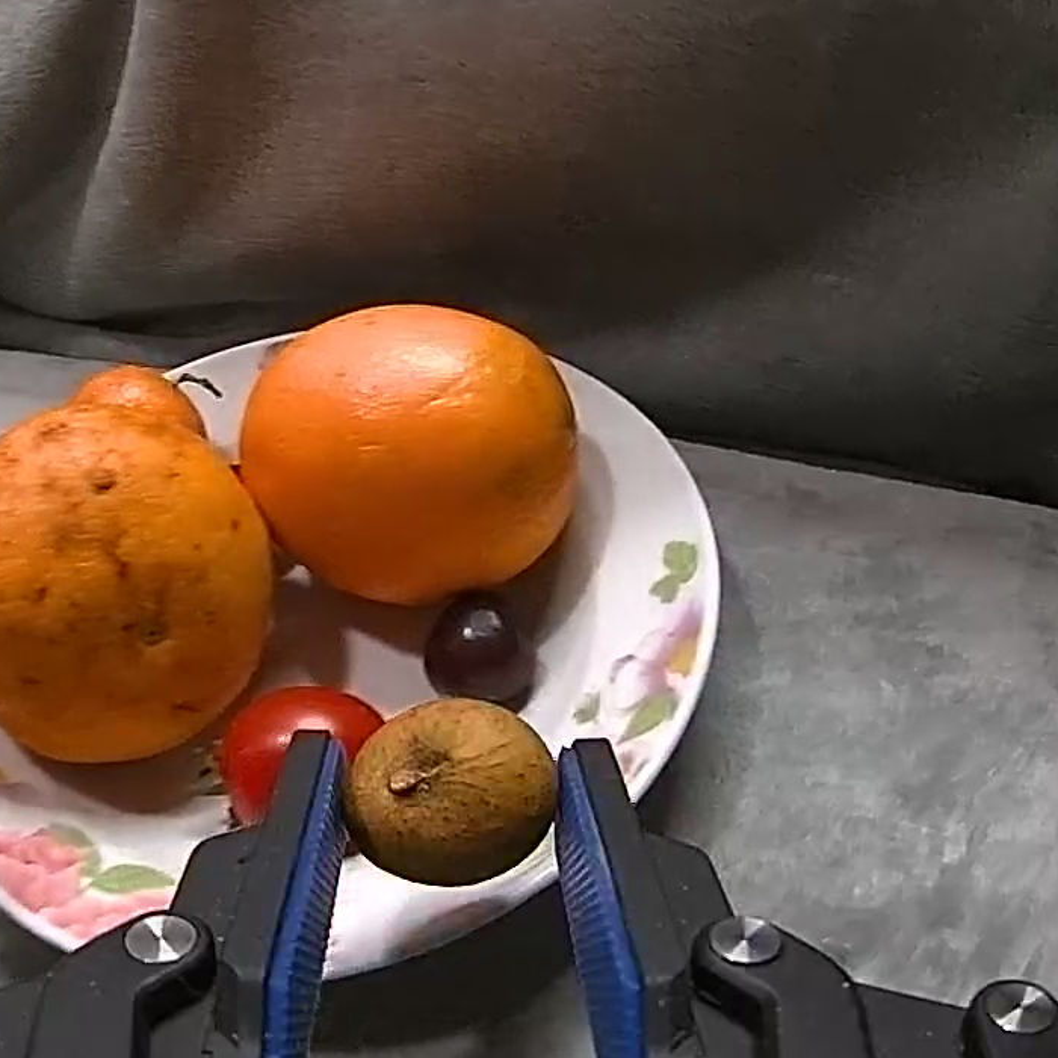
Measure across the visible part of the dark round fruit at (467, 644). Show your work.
Physical span: about 2.2 cm
Endpoints: (428, 637), (533, 657)
Span in the image = sqrt((533 - 428)^2 + (657 - 637)^2) = 107 px
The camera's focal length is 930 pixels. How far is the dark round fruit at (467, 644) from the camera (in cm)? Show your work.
Depth = focal length * physical span / span in the image = 930 * 2.2 / 107 = 19.1 cm
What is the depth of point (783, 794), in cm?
17.2
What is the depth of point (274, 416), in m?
0.190
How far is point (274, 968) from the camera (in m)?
0.078
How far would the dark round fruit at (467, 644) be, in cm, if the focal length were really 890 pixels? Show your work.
Depth = focal length * physical span / span in the image = 890 * 2.2 / 107 = 18.3 cm
